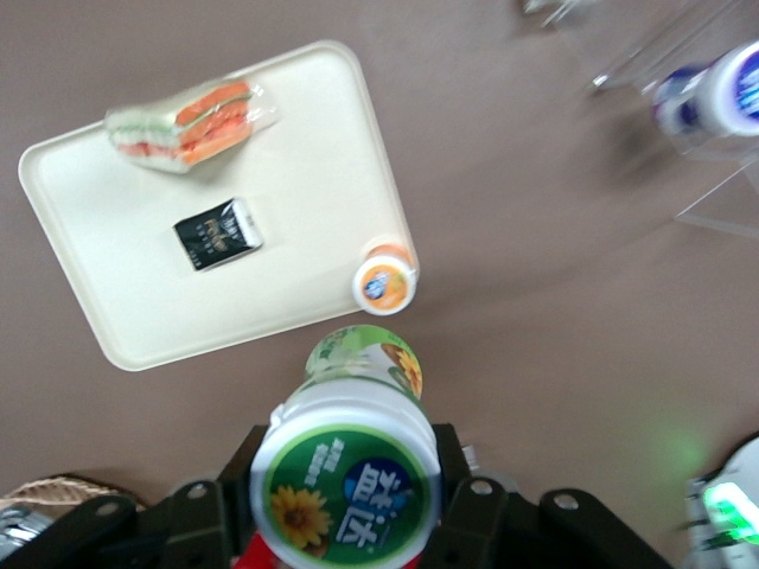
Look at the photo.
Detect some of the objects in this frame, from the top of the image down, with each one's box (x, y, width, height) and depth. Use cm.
white tray: [19, 41, 394, 330]; 47.6 cm
wrapped sandwich: [104, 78, 172, 95]; 37.7 cm
black small package: [174, 198, 89, 72]; 46.5 cm
white orange-labeled bottle: [353, 243, 64, 72]; 41.5 cm
wicker basket: [0, 474, 146, 45]; 57.8 cm

